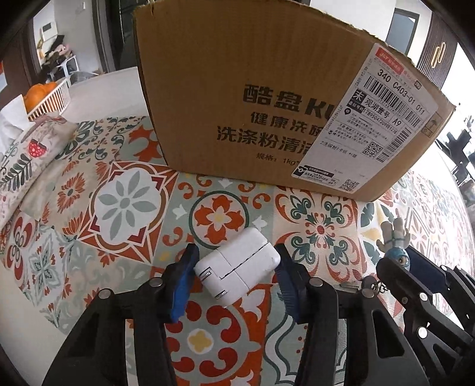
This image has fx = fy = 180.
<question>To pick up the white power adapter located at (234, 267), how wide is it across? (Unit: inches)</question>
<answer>1.1</answer>
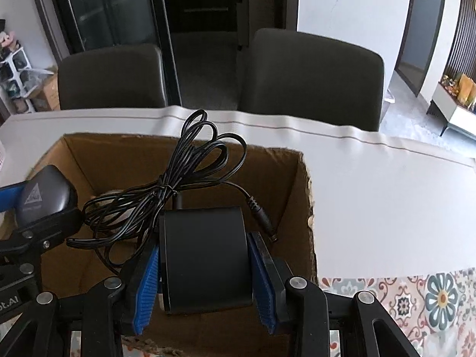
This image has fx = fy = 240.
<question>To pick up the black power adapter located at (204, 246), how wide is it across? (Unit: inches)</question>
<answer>1.6</answer>
